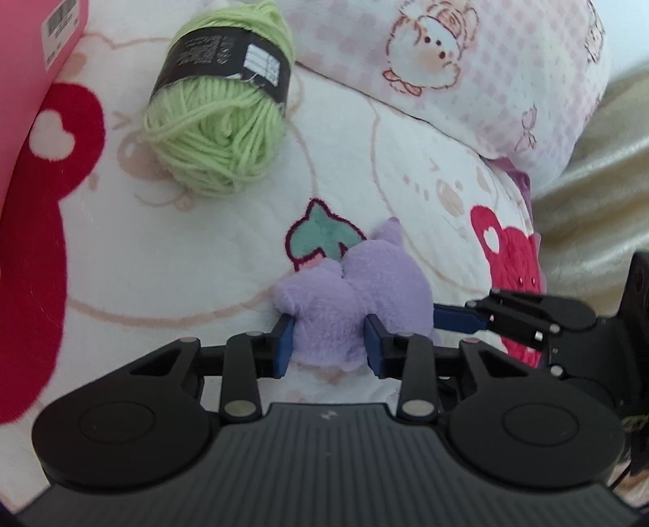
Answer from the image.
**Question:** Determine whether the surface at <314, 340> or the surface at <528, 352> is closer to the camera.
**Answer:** the surface at <314, 340>

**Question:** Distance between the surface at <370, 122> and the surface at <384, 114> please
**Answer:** about 26mm

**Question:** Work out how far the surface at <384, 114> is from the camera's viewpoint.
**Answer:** about 264mm

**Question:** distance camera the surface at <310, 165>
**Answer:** about 203mm

